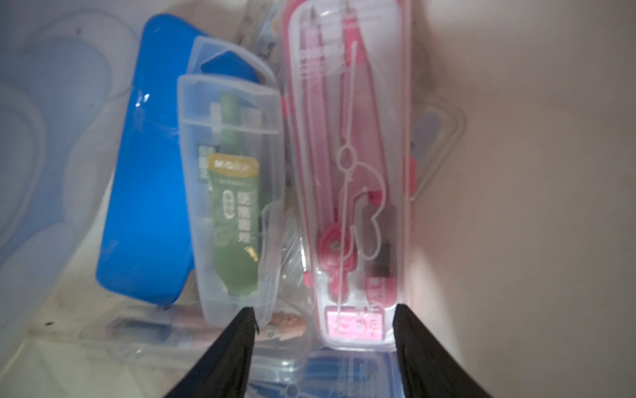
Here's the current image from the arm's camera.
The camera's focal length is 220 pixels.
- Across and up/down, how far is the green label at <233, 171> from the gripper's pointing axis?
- 4.1 cm to the left, then 5.1 cm up.
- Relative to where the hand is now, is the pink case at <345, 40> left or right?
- Right.
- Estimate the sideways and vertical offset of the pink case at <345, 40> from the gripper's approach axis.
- 1.0 cm to the right, then 10.1 cm up.
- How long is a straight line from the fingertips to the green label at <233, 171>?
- Approximately 7.4 cm.
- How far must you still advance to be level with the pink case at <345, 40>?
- Approximately 5.0 cm.
